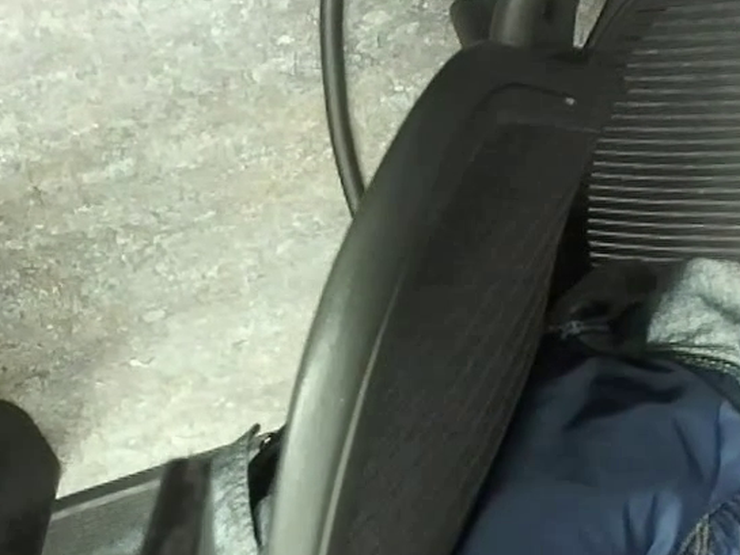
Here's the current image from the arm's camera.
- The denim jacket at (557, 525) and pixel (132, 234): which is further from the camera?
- pixel (132, 234)
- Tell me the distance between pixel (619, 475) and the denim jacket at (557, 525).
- about 4.3 centimetres
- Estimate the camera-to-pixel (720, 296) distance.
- about 55.0 centimetres
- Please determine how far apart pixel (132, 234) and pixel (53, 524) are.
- about 58.1 centimetres
